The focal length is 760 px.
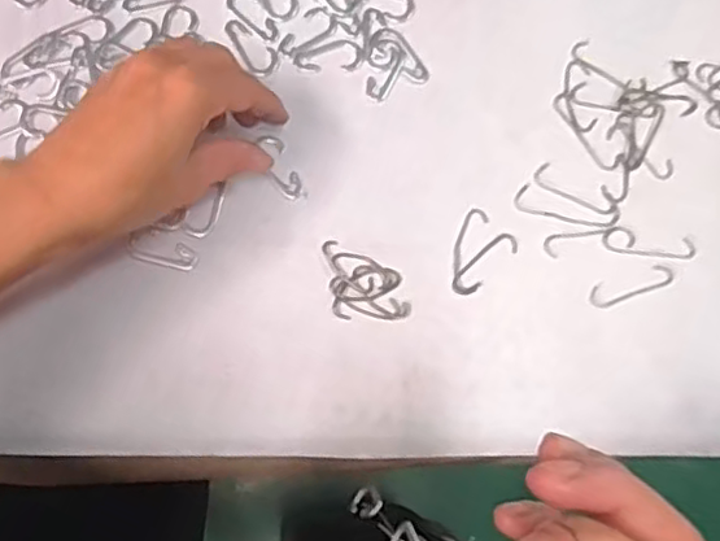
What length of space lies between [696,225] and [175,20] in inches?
11.33

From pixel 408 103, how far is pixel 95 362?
0.695 feet

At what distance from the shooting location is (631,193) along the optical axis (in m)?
0.437

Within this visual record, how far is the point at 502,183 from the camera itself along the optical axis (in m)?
0.420

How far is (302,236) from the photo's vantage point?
0.391 metres

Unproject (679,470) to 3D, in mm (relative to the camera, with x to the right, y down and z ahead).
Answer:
(453, 299, 1307)

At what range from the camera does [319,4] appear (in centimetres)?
42.1

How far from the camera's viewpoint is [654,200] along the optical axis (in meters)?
0.439

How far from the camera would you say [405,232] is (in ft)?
1.322

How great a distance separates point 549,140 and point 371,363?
15.3 cm

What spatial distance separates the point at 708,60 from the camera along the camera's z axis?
0.463 meters

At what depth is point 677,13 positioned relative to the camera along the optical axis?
1.523 ft

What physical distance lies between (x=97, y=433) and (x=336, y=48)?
0.779 ft

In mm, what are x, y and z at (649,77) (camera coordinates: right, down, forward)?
(144, -103, 452)

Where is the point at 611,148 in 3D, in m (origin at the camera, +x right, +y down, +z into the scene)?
(0.123, -0.064, 0.440)

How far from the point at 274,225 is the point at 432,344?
0.097 metres

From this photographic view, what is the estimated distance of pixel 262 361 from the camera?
36.9 centimetres
